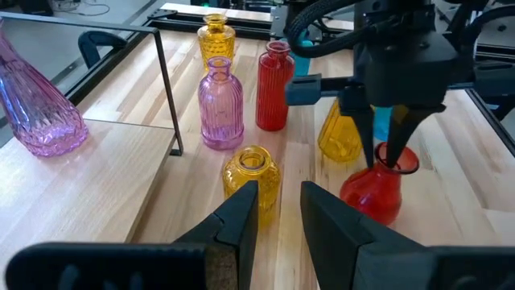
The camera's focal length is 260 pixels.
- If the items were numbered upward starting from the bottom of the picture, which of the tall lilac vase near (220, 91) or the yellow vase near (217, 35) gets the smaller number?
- The tall lilac vase.
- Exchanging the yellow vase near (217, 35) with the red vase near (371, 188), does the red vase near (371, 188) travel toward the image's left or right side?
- Left.
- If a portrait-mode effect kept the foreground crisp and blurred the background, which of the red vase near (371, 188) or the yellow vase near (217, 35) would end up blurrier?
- The yellow vase.
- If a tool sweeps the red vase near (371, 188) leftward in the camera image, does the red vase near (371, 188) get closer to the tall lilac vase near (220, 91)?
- Yes.
